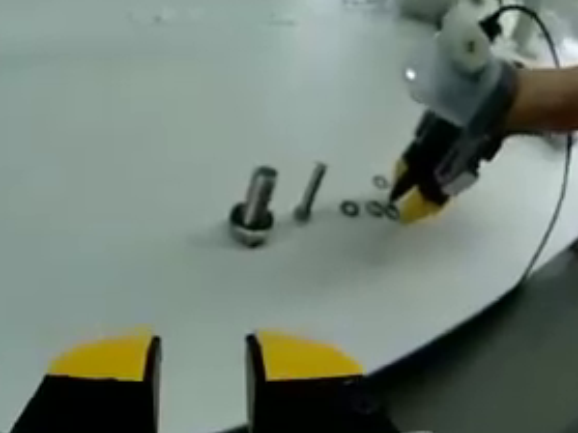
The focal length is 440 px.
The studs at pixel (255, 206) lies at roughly 14 in from the camera.
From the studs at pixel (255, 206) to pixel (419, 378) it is 8 in.
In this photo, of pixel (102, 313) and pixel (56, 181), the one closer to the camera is pixel (102, 313).
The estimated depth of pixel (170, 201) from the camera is 15 in.
